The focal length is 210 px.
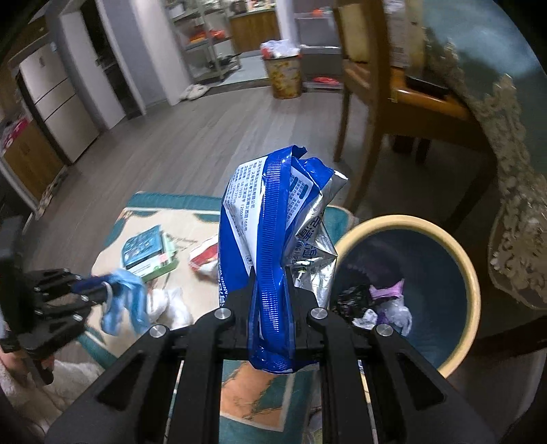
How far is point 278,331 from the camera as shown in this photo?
97 millimetres

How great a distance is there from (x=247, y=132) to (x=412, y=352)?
42.54 inches

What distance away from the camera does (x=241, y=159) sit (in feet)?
2.816

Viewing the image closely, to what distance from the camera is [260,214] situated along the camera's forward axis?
117 mm

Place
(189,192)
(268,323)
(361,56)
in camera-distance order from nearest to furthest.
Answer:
(268,323) → (361,56) → (189,192)

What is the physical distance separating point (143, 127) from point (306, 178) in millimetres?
1930

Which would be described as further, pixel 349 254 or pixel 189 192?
pixel 189 192

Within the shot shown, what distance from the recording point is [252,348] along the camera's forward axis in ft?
0.219

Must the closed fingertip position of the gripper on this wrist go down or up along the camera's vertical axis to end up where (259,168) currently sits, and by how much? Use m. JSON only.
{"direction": "up", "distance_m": 0.071}

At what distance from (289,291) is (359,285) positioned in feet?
1.207

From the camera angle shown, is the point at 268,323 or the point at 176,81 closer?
the point at 268,323

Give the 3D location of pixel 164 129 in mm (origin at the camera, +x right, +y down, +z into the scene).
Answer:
(-773, -677, 1266)

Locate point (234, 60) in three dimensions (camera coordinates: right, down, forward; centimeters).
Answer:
(-43.9, -193.9, 192.8)

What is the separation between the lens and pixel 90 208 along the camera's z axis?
92.7 cm

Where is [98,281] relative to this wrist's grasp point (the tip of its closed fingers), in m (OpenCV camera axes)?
(-0.194, 0.028, 0.040)

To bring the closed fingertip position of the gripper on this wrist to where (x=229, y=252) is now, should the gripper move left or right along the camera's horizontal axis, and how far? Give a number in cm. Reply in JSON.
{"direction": "left", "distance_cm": 2.8}

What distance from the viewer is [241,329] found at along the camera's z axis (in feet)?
0.241

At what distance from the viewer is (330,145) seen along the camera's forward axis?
82.1 centimetres

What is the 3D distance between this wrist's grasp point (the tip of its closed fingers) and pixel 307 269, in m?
0.024

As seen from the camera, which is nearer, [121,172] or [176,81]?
[121,172]

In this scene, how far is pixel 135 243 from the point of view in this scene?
0.353 meters

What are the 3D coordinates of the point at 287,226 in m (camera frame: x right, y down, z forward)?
(0.009, 0.002, 0.124)

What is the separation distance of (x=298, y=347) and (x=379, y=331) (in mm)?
32

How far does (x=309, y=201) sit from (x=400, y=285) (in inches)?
15.05

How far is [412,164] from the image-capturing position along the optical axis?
69.5 cm

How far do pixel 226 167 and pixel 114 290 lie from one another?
2.414ft

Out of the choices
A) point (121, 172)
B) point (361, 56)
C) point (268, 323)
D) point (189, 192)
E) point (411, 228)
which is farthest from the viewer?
point (121, 172)
